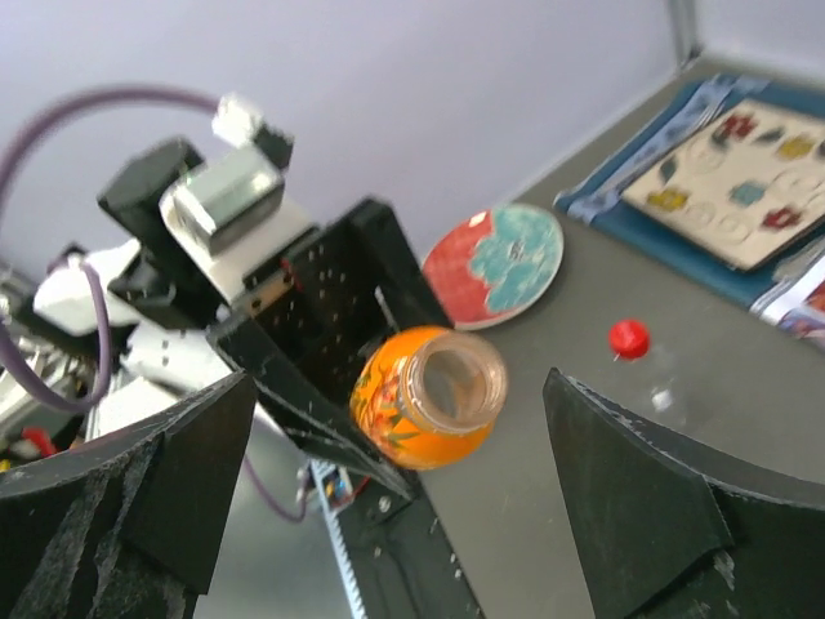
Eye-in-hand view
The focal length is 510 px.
Query: Should the bottle at (649, 368) be moved right or left so that it lands in the horizontal middle of the photo?
A) right B) left
Result: B
Query: Is the straight-line distance between the gripper's fingertips and the red cap at (628, 335) at most 6 inches?
A) Yes B) No
Result: B
Query: Is 10 inches forward too short, in the sense that the gripper's fingertips would stop short of the bottle at (649, 368)?
A) No B) Yes
Result: A
